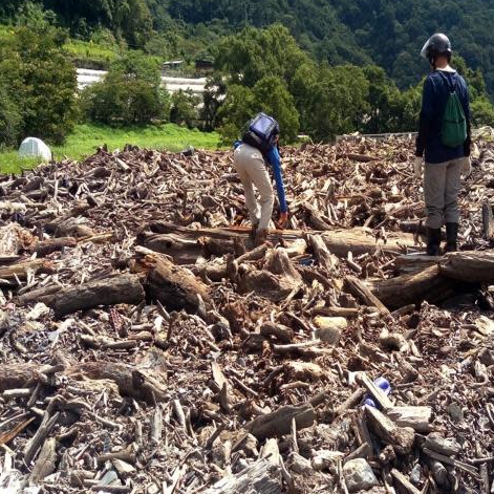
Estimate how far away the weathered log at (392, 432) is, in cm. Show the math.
Edge pixels: (364, 412), (414, 441)
Real size ≈ 32.7 cm
Size in pixels = √((414 − 364)² + (441 − 412)²) = 58 px
Focal length ≈ 620 px
Distance = focal length × real size ÷ size in pixels = 620 × 32.7 ÷ 58 = 349.6 cm
